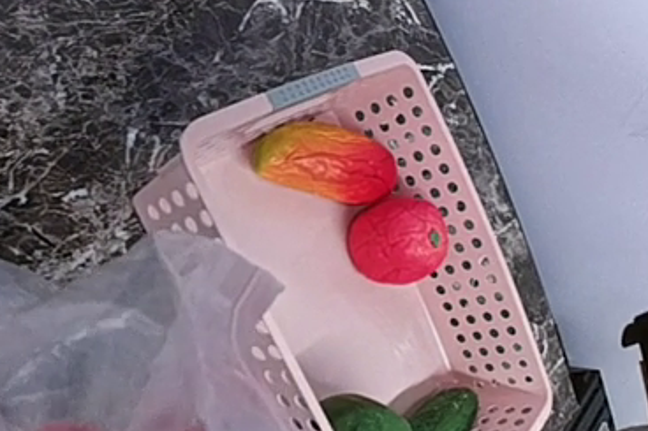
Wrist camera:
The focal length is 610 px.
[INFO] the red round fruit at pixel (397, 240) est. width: 7.0 centimeters.
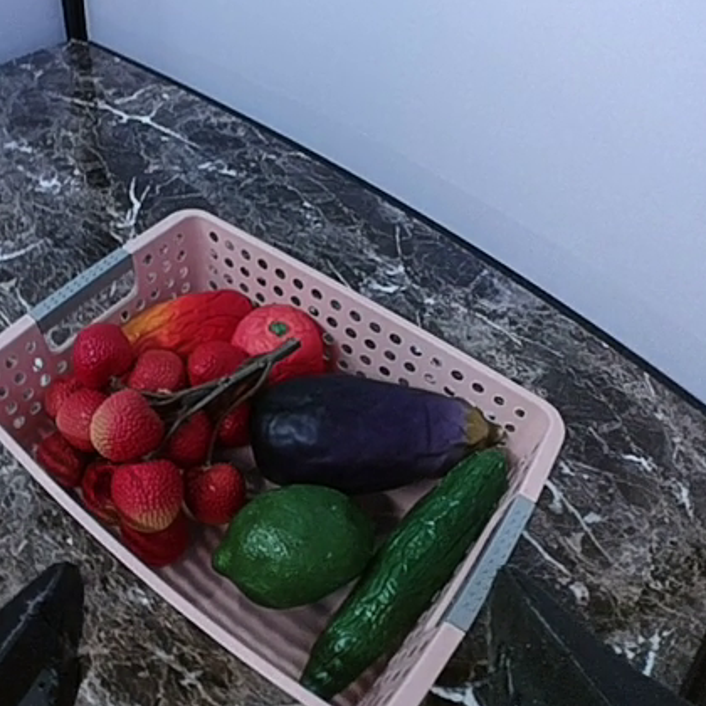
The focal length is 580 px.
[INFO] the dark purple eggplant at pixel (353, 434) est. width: 6.2 centimeters.
